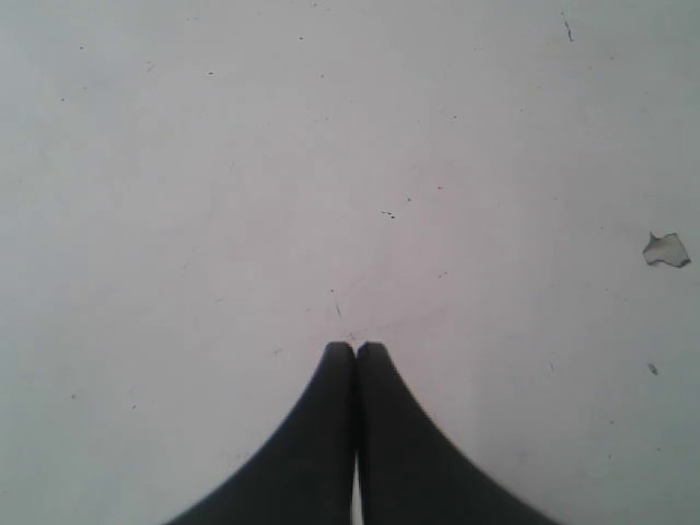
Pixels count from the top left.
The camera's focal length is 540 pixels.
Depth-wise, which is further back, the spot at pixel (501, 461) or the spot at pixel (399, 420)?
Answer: The spot at pixel (501, 461).
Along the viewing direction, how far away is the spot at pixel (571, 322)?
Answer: Approximately 251 mm.
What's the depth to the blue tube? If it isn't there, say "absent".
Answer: absent
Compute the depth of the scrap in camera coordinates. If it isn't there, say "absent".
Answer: Approximately 273 mm.
